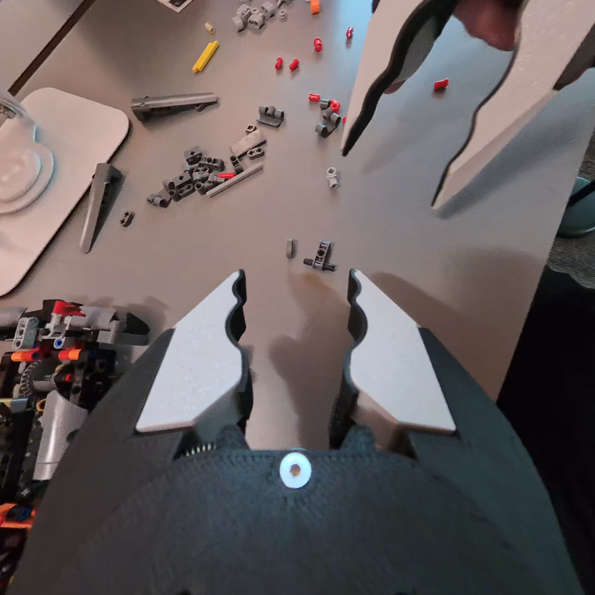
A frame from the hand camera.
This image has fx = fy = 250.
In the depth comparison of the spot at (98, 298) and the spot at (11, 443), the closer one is the spot at (11, 443).
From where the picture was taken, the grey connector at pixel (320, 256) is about 188 mm away.
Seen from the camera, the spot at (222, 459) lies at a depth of 51 mm.
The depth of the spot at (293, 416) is 169 mm.
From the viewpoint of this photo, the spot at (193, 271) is 209 mm away.
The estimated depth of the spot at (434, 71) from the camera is 222 mm.
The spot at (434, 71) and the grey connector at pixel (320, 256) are 202 mm apart.
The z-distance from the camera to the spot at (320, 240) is 190 mm.
